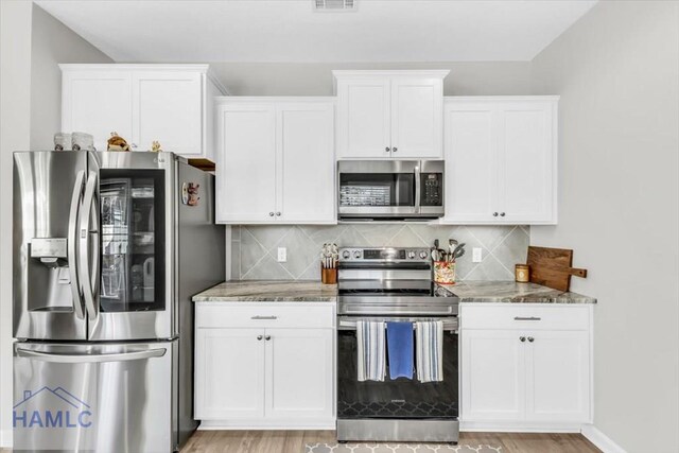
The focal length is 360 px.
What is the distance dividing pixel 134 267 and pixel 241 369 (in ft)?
3.06

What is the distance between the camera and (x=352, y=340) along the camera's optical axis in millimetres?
2348

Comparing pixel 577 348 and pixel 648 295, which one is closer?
pixel 648 295

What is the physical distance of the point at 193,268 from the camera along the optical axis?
2.40 m

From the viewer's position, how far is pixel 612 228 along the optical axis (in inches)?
86.0

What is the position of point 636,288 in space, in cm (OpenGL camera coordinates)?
(164, -34, -202)

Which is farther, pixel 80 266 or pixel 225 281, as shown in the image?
pixel 225 281

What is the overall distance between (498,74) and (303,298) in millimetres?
2495

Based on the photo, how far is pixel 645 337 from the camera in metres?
1.95

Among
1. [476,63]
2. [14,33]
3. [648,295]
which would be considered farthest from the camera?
[476,63]

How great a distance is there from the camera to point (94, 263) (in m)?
2.02

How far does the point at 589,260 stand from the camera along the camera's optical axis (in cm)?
238

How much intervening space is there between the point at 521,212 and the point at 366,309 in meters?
1.42

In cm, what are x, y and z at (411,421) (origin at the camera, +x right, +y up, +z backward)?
(46, -125, -233)

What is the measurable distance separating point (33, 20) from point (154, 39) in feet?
2.34

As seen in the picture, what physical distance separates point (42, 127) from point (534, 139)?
135 inches

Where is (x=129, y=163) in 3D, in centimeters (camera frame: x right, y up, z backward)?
(-120, 36, -208)

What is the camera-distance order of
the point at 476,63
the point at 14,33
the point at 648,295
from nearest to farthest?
the point at 648,295
the point at 14,33
the point at 476,63

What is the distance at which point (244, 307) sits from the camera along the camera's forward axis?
7.86 ft

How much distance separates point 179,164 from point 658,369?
9.36 feet

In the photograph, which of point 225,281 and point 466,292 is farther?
point 225,281

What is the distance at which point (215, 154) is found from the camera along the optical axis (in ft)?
9.01

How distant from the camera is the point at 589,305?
7.74ft
